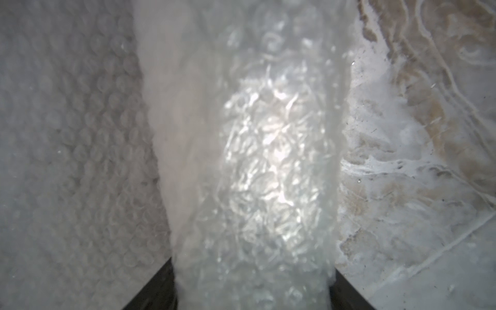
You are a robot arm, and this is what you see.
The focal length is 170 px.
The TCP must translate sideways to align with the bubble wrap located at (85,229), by 0.11 m left.
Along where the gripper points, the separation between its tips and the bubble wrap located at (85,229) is 0.03 m.
